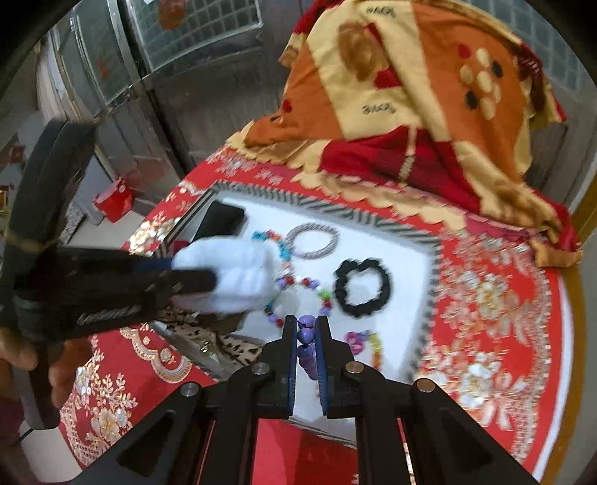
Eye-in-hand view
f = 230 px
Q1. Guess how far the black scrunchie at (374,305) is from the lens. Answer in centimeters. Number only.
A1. 22.4

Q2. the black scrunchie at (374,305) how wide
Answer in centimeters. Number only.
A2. 6.0

